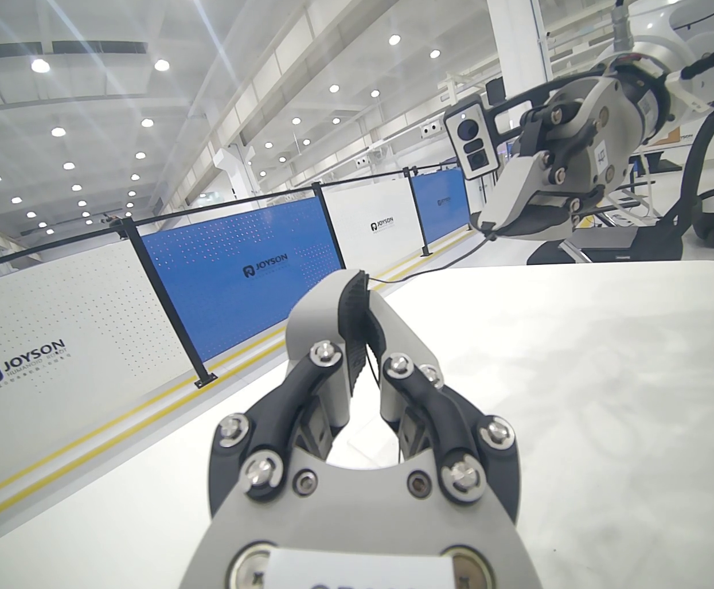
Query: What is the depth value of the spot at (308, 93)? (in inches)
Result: I'd estimate 201.9 inches.
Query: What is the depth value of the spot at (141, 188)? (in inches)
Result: I'd estimate 232.6 inches.
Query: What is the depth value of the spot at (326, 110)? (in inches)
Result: I'd estimate 220.2 inches.
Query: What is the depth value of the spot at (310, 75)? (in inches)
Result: I'd estimate 189.0 inches.
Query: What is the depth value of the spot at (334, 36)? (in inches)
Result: I'd estimate 166.2 inches.
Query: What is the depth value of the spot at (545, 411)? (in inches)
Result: I'd estimate 9.9 inches.
